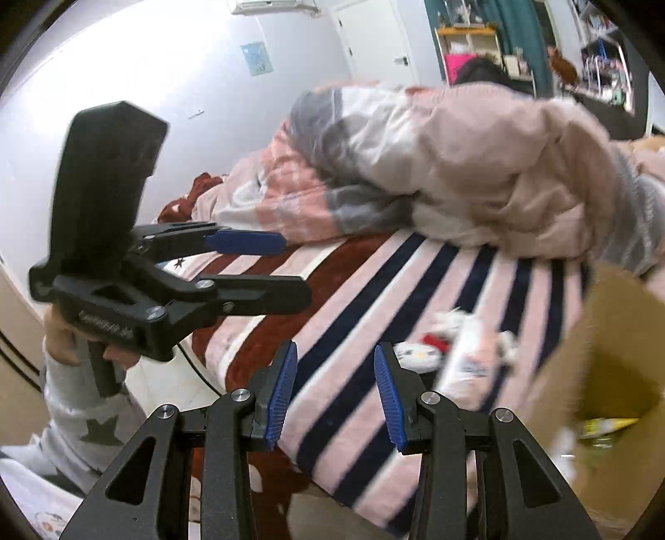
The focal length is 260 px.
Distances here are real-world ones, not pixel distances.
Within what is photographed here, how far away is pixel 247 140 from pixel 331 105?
2.159m

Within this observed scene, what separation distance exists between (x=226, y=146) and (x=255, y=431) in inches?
101.21

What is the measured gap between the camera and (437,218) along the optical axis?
1.386ft

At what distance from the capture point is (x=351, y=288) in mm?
406

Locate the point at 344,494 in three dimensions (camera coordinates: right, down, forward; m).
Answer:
(0.014, 0.236, 0.215)

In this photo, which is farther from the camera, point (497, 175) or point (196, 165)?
point (196, 165)

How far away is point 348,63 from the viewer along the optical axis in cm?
247.4

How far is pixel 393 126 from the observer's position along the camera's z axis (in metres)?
0.366

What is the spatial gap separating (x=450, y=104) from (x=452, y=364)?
1.267 ft

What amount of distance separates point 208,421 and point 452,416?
0.258 ft

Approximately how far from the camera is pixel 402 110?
367 millimetres

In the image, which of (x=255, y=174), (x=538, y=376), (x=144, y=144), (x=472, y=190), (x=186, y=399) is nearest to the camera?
(x=144, y=144)

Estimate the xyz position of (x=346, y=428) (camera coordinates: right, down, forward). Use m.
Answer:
(0.016, 0.164, 0.257)

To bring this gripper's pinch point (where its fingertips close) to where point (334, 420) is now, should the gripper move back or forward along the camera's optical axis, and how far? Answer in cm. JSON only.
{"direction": "forward", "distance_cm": 13.8}

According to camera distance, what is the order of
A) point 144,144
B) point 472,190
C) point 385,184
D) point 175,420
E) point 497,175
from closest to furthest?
point 175,420
point 144,144
point 497,175
point 472,190
point 385,184

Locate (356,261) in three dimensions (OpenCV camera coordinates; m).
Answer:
(0.044, -0.040, 0.450)

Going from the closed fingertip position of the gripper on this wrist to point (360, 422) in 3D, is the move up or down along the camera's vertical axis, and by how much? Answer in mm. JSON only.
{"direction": "down", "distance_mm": 120}

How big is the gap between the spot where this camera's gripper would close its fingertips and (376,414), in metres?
0.180

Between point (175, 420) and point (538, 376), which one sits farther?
point (538, 376)

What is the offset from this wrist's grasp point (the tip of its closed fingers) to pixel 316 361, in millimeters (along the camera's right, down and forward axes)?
(-21, 66, 199)

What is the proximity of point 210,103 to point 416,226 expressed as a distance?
2.379 meters

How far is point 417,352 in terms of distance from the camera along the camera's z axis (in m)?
0.271

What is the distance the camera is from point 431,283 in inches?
14.76

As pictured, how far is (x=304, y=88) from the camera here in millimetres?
2283

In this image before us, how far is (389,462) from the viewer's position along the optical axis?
0.708 ft

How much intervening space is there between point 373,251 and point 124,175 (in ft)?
1.342

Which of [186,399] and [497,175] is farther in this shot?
[186,399]
